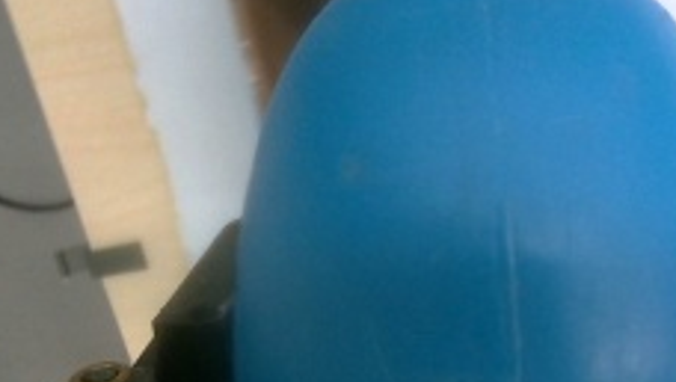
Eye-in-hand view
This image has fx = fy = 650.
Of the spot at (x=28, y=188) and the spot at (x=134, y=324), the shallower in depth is the spot at (x=134, y=324).
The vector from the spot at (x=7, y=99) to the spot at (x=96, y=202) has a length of 0.823 meters.
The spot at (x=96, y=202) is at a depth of 0.484 meters.
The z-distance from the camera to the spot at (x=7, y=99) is 1.186 meters.
